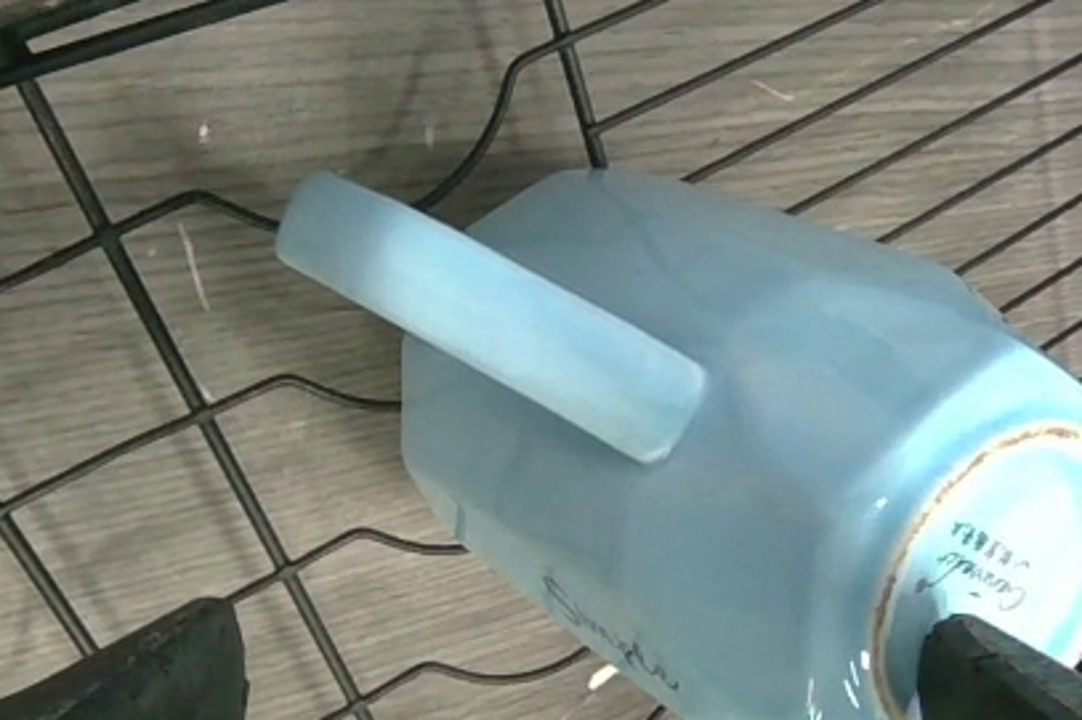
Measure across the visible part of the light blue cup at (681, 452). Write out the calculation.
Physical size ~ 7.4 cm
Endpoints: (611, 662), (762, 211)
Size in pixels = sqrt((762 - 611)**2 + (662 - 211)**2) = 476 px
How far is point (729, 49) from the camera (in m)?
0.258
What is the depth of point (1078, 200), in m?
0.317
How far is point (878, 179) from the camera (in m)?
0.290
